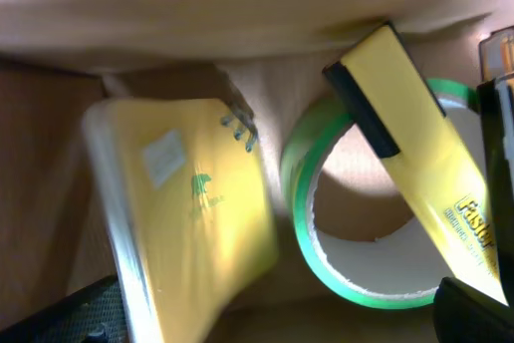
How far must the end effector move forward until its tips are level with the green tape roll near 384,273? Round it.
Approx. 3 cm.
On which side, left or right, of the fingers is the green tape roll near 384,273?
Pretty sure it's right.
